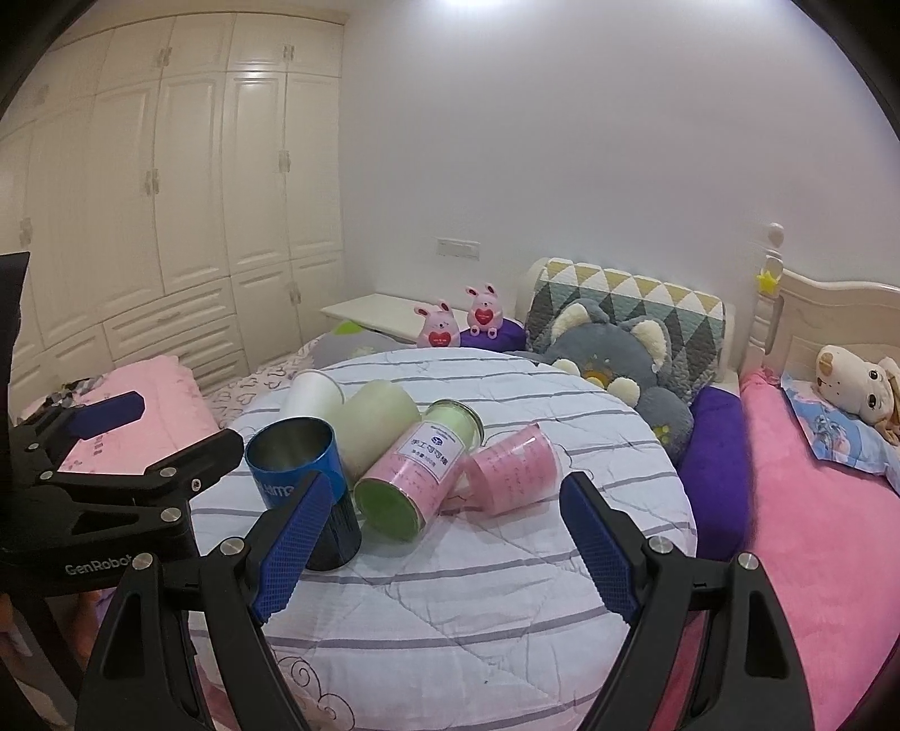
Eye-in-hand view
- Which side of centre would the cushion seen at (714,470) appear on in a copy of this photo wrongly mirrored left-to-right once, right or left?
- Left
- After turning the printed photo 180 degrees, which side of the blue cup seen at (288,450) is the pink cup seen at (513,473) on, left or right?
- Left
